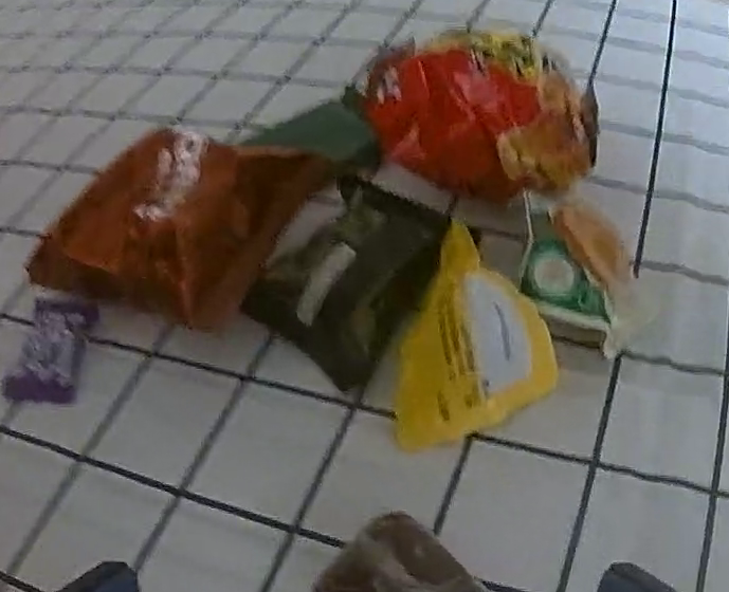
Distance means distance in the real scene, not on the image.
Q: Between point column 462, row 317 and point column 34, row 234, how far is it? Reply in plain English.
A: Estimated: 8 in.
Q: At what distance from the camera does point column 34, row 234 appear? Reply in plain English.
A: About 13 in from the camera.
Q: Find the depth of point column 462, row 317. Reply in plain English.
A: Maybe 8 in.
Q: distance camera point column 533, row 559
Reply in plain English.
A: I'd say 8 in.
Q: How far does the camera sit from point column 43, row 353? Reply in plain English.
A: The depth is 10 in.
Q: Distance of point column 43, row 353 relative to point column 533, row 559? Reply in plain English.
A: Roughly 7 in.
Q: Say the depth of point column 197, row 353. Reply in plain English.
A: It's about 10 in away.
